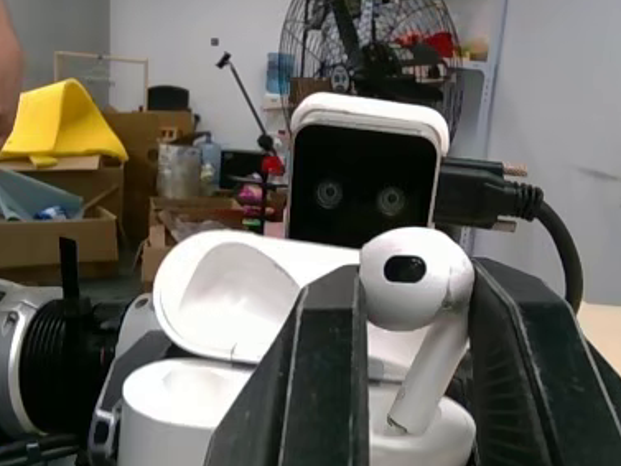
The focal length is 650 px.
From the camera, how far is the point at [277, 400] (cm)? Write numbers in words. Seven centimetres
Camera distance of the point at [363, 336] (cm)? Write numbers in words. Eight centimetres
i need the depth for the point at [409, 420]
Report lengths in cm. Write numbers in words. Eleven centimetres
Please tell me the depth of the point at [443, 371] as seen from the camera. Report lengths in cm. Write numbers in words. Ten centimetres
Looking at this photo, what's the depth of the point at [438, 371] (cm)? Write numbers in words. Ten centimetres
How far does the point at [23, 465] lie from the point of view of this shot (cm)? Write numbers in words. Twenty-six centimetres
